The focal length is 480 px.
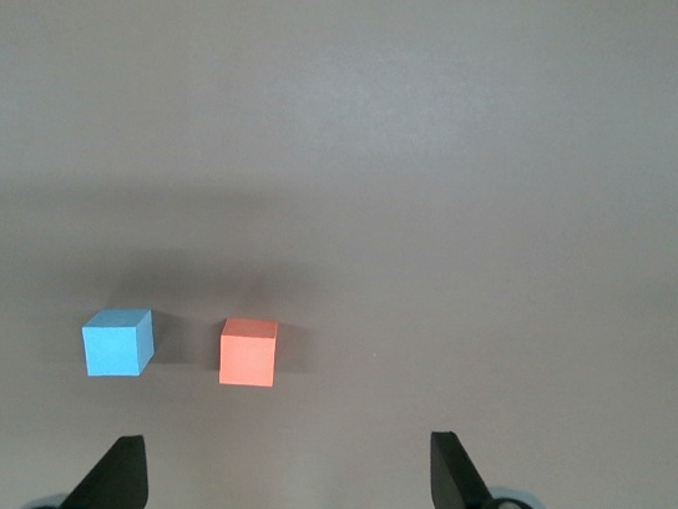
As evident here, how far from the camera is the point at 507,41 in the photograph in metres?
0.551

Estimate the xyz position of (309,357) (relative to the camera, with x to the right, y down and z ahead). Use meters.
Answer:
(-0.038, 0.132, 0.615)

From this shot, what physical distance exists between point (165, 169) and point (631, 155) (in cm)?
55.3

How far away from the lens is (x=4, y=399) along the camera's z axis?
59.1 cm

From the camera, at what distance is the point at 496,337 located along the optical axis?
63.1 centimetres

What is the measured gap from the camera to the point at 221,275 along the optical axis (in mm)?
581

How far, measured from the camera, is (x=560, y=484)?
69.1cm

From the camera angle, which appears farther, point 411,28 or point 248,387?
point 248,387

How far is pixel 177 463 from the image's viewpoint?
0.633m

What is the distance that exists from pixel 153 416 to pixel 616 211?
64.1 cm

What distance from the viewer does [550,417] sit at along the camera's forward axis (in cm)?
66.4

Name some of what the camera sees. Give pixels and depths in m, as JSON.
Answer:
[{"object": "orange cube", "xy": [247, 352], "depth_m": 0.544}]

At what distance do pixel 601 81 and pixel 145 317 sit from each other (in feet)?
1.963

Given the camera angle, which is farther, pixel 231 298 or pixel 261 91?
pixel 231 298

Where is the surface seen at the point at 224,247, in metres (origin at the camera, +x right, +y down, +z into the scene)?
(-0.137, -0.008, 0.574)

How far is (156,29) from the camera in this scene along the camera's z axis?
515 mm

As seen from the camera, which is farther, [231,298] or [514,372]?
[514,372]

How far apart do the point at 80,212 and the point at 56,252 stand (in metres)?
0.058
